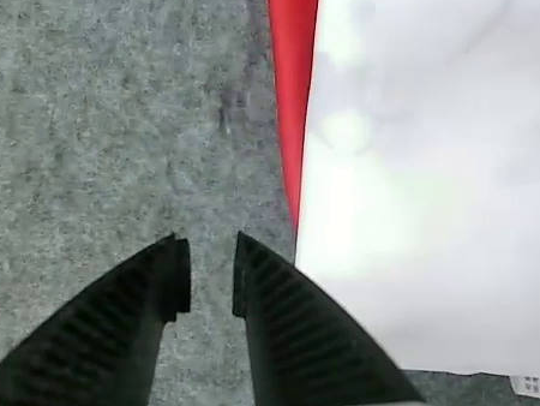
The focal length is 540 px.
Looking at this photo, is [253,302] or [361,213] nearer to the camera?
[253,302]

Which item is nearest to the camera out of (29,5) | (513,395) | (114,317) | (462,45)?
(114,317)

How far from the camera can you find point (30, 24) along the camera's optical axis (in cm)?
22.1

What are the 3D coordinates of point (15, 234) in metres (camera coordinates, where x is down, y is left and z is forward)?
(0.015, 0.117, 0.244)

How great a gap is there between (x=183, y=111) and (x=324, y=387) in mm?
165

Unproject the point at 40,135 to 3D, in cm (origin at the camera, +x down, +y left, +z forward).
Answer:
(-3.0, 10.1, 23.3)

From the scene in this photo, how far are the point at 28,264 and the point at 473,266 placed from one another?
7.46 inches

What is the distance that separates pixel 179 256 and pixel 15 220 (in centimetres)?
14.8

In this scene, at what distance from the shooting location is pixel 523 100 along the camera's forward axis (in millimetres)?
187

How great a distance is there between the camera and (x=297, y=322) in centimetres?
10.6

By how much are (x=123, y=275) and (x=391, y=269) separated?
4.24 inches

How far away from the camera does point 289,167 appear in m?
0.229

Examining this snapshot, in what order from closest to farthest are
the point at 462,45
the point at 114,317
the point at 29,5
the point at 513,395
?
1. the point at 114,317
2. the point at 462,45
3. the point at 29,5
4. the point at 513,395

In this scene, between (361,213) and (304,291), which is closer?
(304,291)

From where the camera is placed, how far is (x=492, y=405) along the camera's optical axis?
0.915 feet

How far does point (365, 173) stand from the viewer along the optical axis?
19.0 cm

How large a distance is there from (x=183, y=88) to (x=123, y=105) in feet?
0.090

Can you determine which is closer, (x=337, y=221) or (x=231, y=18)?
(x=337, y=221)

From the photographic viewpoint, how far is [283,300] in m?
0.113

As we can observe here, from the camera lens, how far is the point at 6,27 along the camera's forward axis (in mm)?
221

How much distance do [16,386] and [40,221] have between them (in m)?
0.174

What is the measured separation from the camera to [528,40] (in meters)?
0.181

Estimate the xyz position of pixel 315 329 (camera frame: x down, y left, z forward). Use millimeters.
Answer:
(24, -8, 104)
